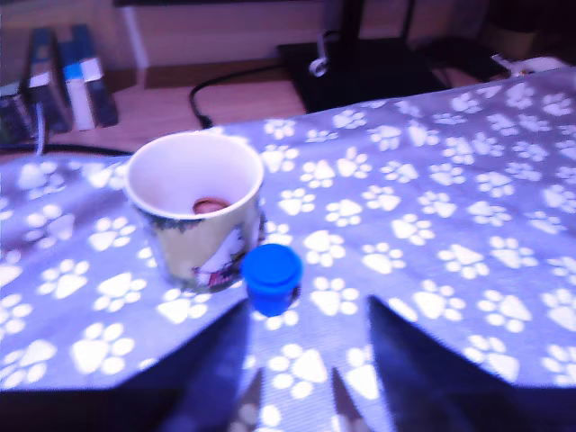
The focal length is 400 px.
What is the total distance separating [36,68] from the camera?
39.1cm

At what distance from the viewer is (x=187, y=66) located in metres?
0.53

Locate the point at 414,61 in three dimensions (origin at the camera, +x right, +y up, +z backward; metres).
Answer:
(0.164, 0.210, -0.542)

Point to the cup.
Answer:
(196, 209)

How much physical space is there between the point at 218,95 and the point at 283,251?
11.42 inches

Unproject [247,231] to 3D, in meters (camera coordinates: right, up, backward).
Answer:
(-0.027, -0.008, -0.254)

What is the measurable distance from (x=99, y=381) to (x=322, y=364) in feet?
0.42

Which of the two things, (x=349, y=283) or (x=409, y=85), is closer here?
(x=349, y=283)

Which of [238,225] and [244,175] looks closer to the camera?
[238,225]

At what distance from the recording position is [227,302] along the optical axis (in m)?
0.27

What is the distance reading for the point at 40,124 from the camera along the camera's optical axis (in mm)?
388

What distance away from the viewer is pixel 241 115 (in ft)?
1.48

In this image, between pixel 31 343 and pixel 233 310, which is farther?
pixel 31 343

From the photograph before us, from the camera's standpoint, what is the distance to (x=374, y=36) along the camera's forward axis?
1.929 ft

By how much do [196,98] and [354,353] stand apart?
0.35 meters

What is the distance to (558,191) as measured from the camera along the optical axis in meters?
0.37

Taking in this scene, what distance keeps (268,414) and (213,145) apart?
0.565 ft

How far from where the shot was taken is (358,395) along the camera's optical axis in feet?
0.77
